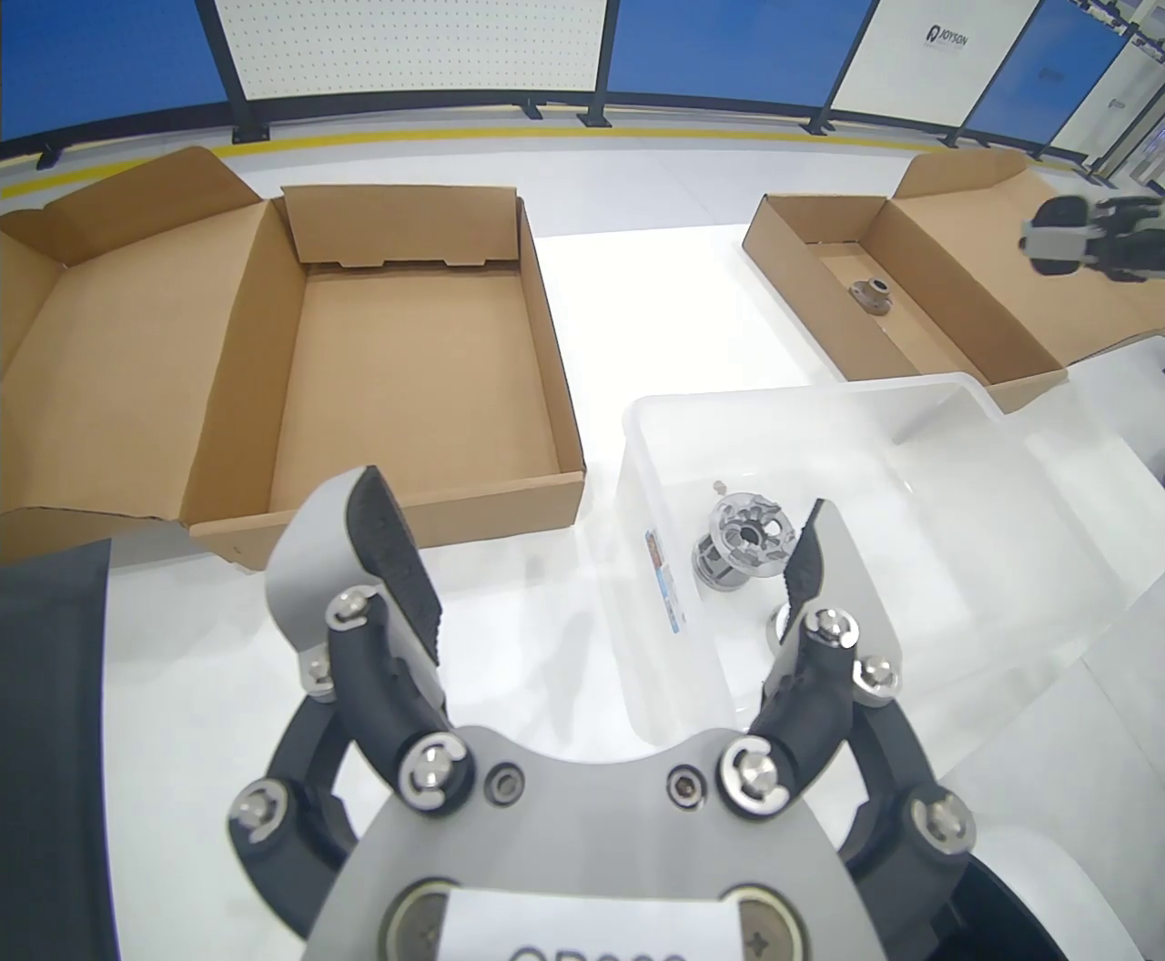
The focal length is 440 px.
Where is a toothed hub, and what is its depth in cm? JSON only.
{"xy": [744, 542], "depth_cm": 27.5}
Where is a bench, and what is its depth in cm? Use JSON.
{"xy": [638, 298], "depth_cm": 45.1}
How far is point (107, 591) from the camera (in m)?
0.265
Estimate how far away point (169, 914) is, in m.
0.195
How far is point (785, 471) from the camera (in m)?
0.369
